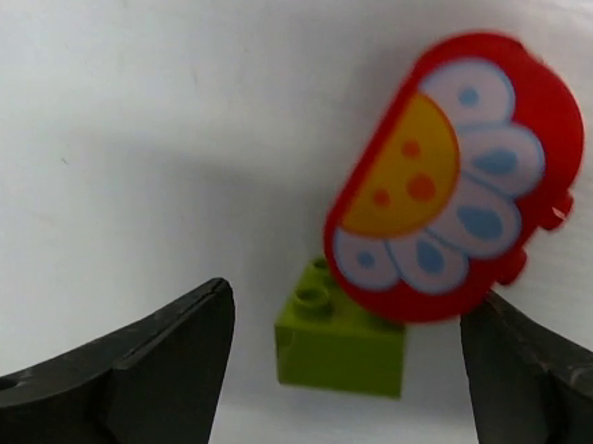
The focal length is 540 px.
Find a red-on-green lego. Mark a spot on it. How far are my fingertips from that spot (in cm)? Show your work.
Where the fingertips would meet: at (344, 293), depth ≈ 14.9 cm
Red-on-green lego: at (336, 346), depth ≈ 12.6 cm
Ahead = object depth − fingertip depth = 12.6 − 14.9 = -2.3 cm
Right of the fingertips ≈ -0.1 cm
Down from the fingertips ≈ 1.0 cm
Straight-line distance = √(ahead² + right² + down²) = √((-2.3)² + (-0.1)² + 1.0²) = 2.5 cm
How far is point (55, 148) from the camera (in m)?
0.155
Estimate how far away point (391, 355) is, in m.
0.125
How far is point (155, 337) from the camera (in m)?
0.099
